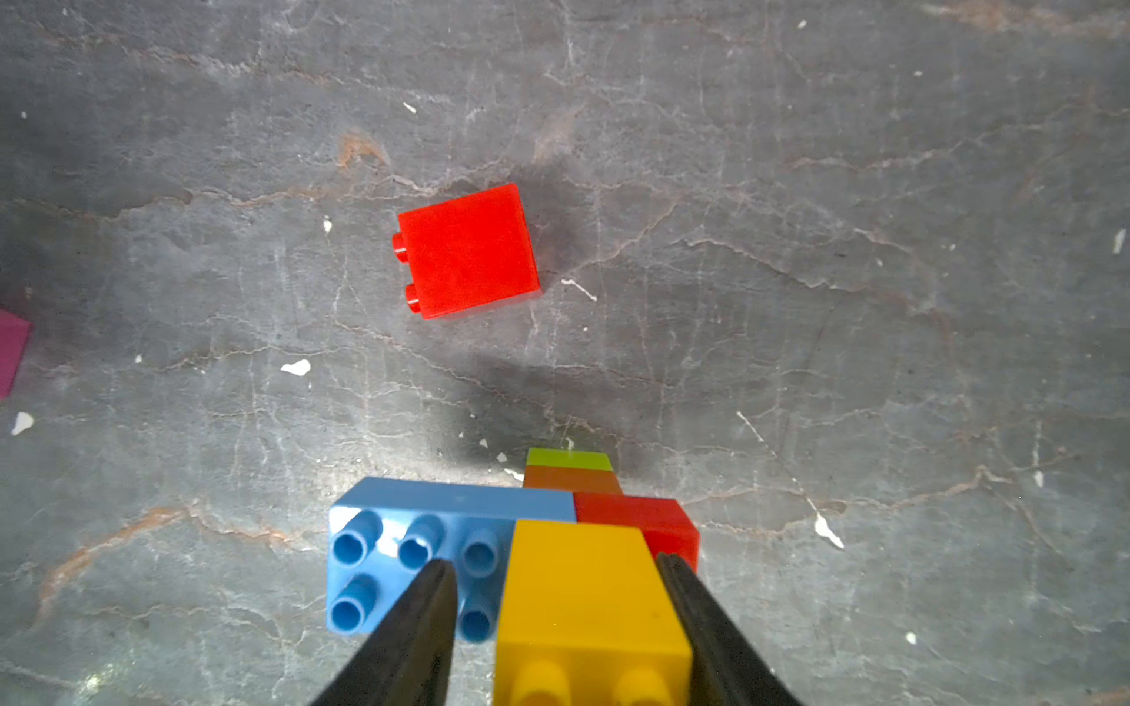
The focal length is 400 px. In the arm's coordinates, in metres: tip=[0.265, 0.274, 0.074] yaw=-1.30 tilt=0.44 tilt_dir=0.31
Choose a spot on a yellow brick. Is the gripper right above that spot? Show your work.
Yellow brick: at (594, 645)
Where the gripper would land: (556, 576)
Gap right in the image: about 0.007 m
Gap up in the image: about 0.007 m (measured parallel to the ground, though from here the point appears below the landing spot)
Image right, in the arm's axes = (cos(yaw), sin(yaw)) = (cos(-1.30), sin(-1.30)) = (0.267, -0.964)
Image up, in the arm's axes = (-sin(yaw), cos(yaw)) = (0.964, 0.267)
Move = gap right * image right + gap up * image up = 0.007 * (0.267, -0.964) + 0.007 * (0.964, 0.267) = (0.009, -0.005) m
Target = tip + move = (0.265, 0.274) + (0.009, -0.005) = (0.274, 0.269) m
Length of the move = sqrt(0.009^2 + (-0.005)^2) = 0.010 m
Lined up (within 0.02 m)? 0.010 < 0.02, so yes
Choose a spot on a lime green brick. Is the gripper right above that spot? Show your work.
Lime green brick: at (543, 457)
Where the gripper would land: (556, 576)
Gap right in the image: about -0.006 m
Gap up in the image: about 0.012 m
Image right, in the arm's axes = (cos(yaw), sin(yaw)) = (cos(-1.30), sin(-1.30)) = (0.267, -0.964)
Image up, in the arm's axes = (-sin(yaw), cos(yaw)) = (0.964, 0.267)
Move = gap right * image right + gap up * image up = -0.006 * (0.267, -0.964) + 0.012 * (0.964, 0.267) = (0.010, 0.009) m
Target = tip + move = (0.265, 0.274) + (0.010, 0.009) = (0.275, 0.283) m
Length of the move = sqrt(0.010^2 + 0.009^2) = 0.013 m
Lined up (within 0.02 m)? 0.013 < 0.02, so yes
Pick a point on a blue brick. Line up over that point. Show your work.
Blue brick: at (398, 523)
Where the gripper would land: (556, 576)
Gap right in the image: about -0.041 m
Gap up in the image: about 0.008 m
Image right, in the arm's axes = (cos(yaw), sin(yaw)) = (cos(-1.30), sin(-1.30)) = (0.267, -0.964)
Image up, in the arm's axes = (-sin(yaw), cos(yaw)) = (0.964, 0.267)
Move = gap right * image right + gap up * image up = -0.041 * (0.267, -0.964) + 0.008 * (0.964, 0.267) = (-0.003, 0.042) m
Target = tip + move = (0.265, 0.274) + (-0.003, 0.042) = (0.262, 0.316) m
Length of the move = sqrt((-0.003)^2 + 0.042^2) = 0.042 m
Already lined up (within 0.02 m)? 0.042 >= 0.02, so no
